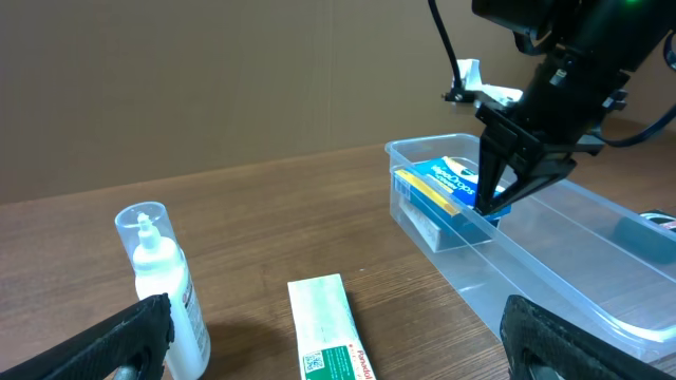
(1) depth check: the spot at column 618, row 33 vs the spot at column 363, row 50, which is farther
Solution: Looks like the spot at column 363, row 50.
(2) Quick one: depth of the spot at column 533, row 49?
Solution: I'd estimate 272 millimeters.
(3) What depth does the camera see the spot at column 97, row 232 at?
Solution: It's roughly 433 millimeters from the lens.
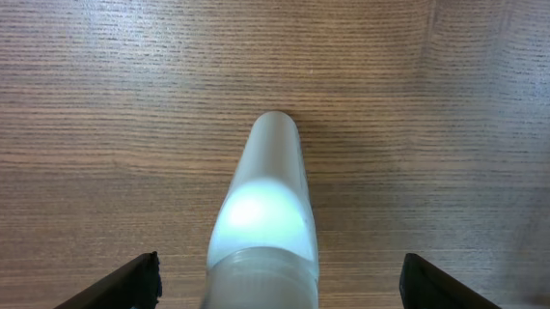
(4) depth check: the spot at column 329, row 252 vs the spot at column 390, row 55, which is farther
Solution: Looks like the spot at column 329, row 252.
(5) Quick one: depth of the spot at column 236, row 158?
Solution: I'd estimate 176 millimeters.
(6) What depth does the camera see the spot at column 125, row 260 at?
Solution: It's roughly 202 millimeters from the lens.
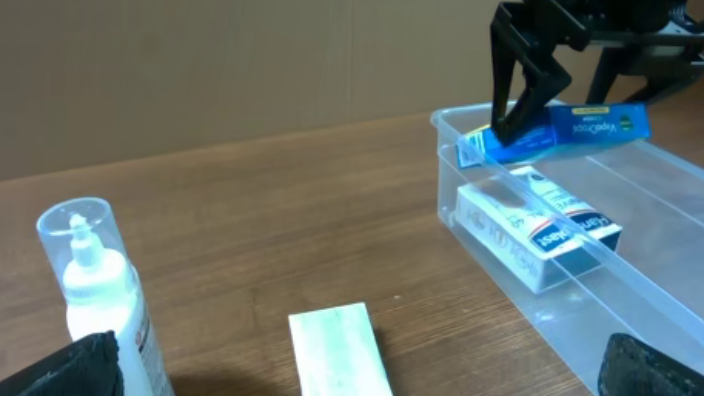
(7) depth check: the spot at column 250, row 157 vs the spot at column 595, row 216, which is farther
Solution: Looks like the spot at column 250, row 157.
(8) Quick one: depth of the spot at column 586, row 270?
Solution: I'd estimate 271 millimeters.
(9) What depth does the camera see the spot at column 202, row 381 at?
Solution: It's roughly 311 millimeters from the lens.
